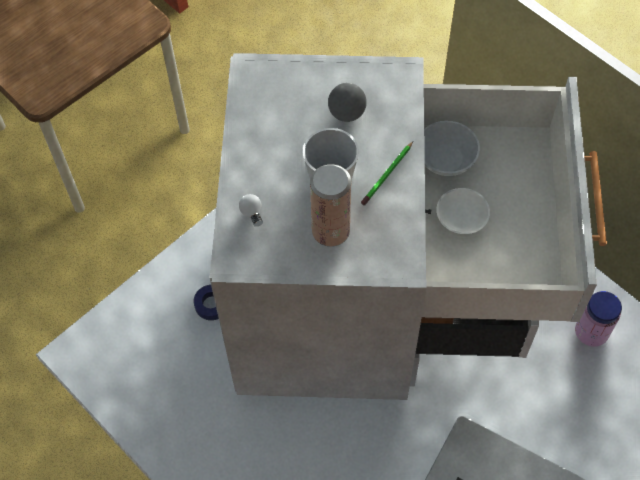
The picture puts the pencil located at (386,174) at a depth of 1.52 meters.
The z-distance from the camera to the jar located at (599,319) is 1.77 meters.
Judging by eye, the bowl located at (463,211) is 1.65 meters from the camera.
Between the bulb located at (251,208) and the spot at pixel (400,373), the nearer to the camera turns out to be the bulb located at (251,208).
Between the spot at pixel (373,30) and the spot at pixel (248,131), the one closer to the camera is the spot at pixel (248,131).
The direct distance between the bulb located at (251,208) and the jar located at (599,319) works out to 0.66 meters.
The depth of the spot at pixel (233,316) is 1.55 meters.
